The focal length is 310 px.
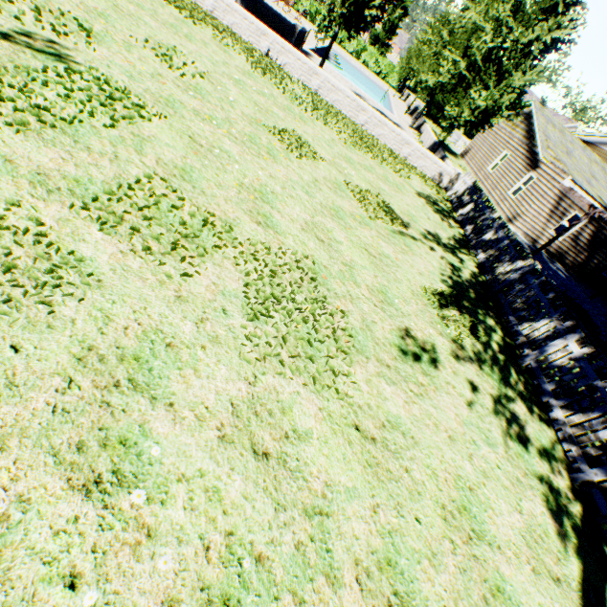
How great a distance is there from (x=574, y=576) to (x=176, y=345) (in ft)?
18.4

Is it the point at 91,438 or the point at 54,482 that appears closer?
the point at 54,482

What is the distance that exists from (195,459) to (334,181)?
7363mm

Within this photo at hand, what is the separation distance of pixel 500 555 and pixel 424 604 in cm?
137

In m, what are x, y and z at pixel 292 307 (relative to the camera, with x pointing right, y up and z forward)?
(-0.15, -0.06, 4.16)

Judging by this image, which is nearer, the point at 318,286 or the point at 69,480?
the point at 69,480

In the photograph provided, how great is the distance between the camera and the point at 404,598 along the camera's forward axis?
2.67 meters

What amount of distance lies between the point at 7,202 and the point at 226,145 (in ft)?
13.5

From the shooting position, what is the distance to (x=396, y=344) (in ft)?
16.3

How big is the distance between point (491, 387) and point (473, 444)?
1.71 metres

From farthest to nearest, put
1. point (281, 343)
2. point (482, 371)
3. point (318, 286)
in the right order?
point (482, 371) → point (318, 286) → point (281, 343)

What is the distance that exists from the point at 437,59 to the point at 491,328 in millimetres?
22598

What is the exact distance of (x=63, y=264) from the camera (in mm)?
2952

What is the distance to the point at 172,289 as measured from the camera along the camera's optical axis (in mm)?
3416

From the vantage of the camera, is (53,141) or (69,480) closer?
(69,480)

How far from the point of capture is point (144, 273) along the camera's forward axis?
11.0ft

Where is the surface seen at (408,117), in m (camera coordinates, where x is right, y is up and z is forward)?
(9.36, 16.63, 27.41)

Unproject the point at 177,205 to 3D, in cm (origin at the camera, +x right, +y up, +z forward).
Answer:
(-178, 138, 432)

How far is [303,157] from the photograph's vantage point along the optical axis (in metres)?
7.87

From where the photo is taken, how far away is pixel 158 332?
119 inches

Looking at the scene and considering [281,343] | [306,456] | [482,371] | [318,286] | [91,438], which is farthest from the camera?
[482,371]

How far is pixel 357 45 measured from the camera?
36344mm

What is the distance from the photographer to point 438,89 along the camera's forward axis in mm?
20623
